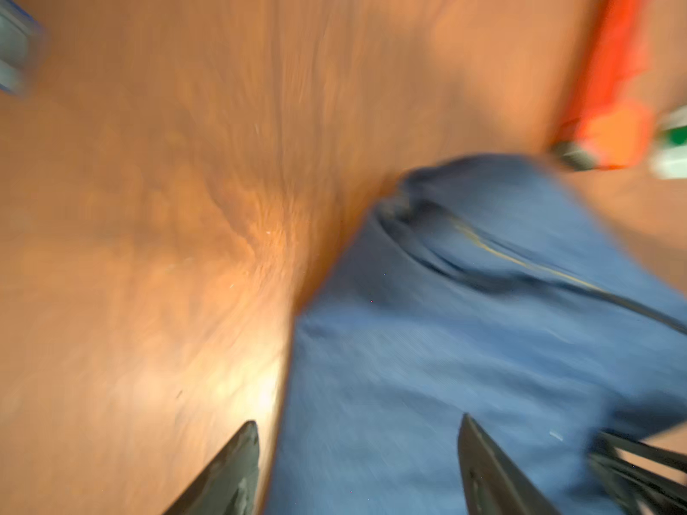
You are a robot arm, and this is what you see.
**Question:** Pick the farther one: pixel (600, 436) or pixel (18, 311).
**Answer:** Between pixel (600, 436) and pixel (18, 311), the greater distance from the camera belongs to pixel (600, 436).

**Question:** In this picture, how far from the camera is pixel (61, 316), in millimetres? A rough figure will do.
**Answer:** Relative to the camera, pixel (61, 316) sits at a depth of 138 mm.

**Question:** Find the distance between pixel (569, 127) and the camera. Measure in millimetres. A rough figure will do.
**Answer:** The distance from the camera to pixel (569, 127) is 188 mm.

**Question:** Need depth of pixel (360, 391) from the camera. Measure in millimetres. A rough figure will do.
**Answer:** The camera is separated from pixel (360, 391) by 173 mm.

